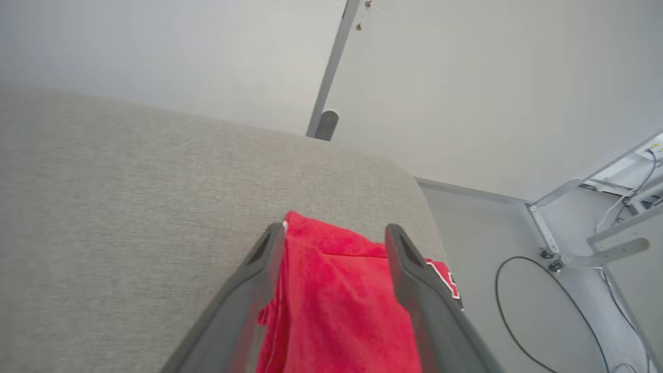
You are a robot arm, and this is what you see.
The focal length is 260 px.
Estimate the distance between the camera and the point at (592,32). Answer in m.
0.604 m
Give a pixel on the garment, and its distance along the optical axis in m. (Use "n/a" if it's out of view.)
(336,310), 0.186 m
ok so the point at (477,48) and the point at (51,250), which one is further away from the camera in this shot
The point at (477,48)
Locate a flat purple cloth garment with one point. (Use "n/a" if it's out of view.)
n/a
